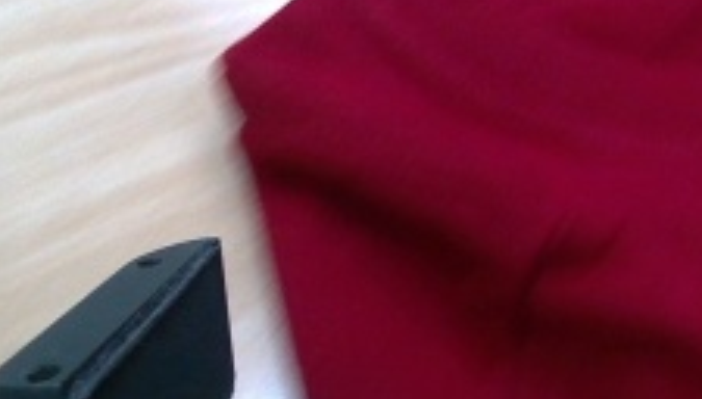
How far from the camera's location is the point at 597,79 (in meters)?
0.166

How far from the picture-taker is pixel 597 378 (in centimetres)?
11.2

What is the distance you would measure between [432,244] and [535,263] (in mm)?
22

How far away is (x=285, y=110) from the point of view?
0.545 ft

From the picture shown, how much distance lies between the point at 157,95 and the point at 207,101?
13 millimetres

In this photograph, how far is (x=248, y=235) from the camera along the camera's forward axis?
15.4 cm

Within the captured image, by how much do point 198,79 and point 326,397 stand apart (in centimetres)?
9.1

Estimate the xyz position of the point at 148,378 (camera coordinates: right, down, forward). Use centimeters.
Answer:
(-2.2, 1.9, 7.6)

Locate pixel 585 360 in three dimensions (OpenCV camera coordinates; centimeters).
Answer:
(4.2, 2.9, 11.5)

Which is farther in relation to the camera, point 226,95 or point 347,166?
point 226,95

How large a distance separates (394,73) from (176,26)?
2.42 inches

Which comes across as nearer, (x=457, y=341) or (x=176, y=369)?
(x=176, y=369)

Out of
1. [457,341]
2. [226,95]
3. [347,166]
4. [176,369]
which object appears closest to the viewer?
[176,369]

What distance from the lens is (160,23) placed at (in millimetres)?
192

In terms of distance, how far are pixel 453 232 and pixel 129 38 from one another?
0.107 metres

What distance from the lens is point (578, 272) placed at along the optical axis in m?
0.128

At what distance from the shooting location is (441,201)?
5.43 inches

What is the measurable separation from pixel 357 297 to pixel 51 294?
6.7 cm

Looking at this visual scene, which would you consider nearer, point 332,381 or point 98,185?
point 332,381

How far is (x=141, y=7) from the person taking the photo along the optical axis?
196mm

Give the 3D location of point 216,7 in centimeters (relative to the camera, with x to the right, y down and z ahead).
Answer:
(-3.5, -5.2, 19.3)

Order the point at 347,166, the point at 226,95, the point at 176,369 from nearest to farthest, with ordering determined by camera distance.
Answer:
1. the point at 176,369
2. the point at 347,166
3. the point at 226,95

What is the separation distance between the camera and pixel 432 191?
0.459 ft
